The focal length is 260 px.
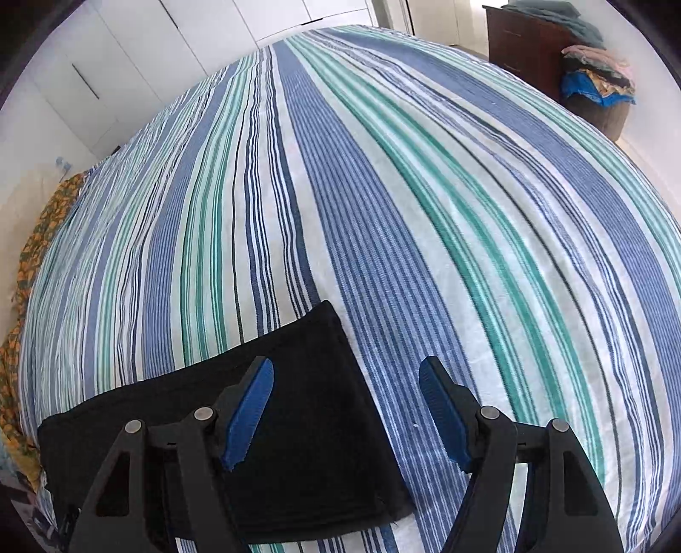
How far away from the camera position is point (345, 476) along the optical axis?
0.125 meters

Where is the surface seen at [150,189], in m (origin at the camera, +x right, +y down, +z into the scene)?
(-0.365, -0.193, 0.366)

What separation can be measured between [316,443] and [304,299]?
0.095 m

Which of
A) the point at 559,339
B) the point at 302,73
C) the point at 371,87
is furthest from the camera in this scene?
the point at 302,73

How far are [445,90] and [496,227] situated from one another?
0.232m

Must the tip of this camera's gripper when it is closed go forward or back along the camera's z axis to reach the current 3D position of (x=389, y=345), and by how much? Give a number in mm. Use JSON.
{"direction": "forward", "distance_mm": 21}

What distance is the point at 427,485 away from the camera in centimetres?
11.3

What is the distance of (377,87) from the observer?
0.918ft

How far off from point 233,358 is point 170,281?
12.8cm

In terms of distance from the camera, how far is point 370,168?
0.688ft

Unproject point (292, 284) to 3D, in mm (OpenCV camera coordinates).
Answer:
(-37, -6, 185)

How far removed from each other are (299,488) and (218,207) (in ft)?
0.880

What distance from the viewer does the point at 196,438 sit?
0.062 meters

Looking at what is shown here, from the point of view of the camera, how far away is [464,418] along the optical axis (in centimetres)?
7.4

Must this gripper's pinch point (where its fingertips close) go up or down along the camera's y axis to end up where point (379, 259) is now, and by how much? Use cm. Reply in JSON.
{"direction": "up", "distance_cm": 5.9}

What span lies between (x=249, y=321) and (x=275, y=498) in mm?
127

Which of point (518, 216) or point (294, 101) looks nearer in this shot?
point (518, 216)

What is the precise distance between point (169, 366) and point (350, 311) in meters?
0.170

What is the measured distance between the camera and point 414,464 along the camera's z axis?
0.120m

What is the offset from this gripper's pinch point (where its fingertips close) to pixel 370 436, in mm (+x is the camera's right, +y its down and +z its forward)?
(14, 45, 3)

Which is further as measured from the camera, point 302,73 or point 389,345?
point 302,73

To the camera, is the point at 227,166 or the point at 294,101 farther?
the point at 294,101

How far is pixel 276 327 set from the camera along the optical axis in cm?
17.5

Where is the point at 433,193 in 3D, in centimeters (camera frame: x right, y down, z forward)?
(6.8, -7.5, 18.2)

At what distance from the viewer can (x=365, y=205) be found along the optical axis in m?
0.195

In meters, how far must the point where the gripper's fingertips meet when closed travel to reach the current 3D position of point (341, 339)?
0.031

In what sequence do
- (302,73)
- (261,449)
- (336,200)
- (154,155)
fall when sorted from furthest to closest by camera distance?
(154,155), (302,73), (336,200), (261,449)
